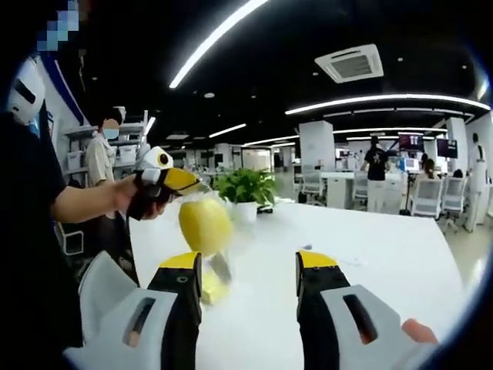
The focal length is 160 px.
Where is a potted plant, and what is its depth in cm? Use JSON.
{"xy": [249, 188], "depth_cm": 87.0}
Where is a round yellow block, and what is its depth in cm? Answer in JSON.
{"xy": [206, 225], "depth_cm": 17.8}
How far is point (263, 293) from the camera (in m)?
0.37
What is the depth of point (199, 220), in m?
0.18
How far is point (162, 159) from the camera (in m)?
0.29
